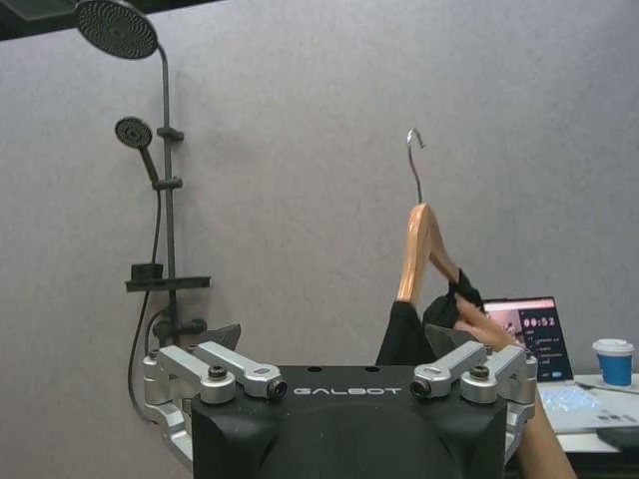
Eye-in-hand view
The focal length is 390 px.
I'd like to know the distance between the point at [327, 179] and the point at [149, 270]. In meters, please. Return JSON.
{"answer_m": 0.71}

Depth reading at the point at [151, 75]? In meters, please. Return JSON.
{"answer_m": 1.55}

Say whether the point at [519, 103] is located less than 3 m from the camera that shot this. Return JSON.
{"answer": true}

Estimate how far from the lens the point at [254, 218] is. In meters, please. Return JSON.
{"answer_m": 1.44}

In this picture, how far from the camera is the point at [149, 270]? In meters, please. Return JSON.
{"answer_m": 1.38}

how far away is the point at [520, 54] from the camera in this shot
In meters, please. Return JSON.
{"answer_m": 1.32}

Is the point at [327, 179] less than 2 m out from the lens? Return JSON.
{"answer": true}

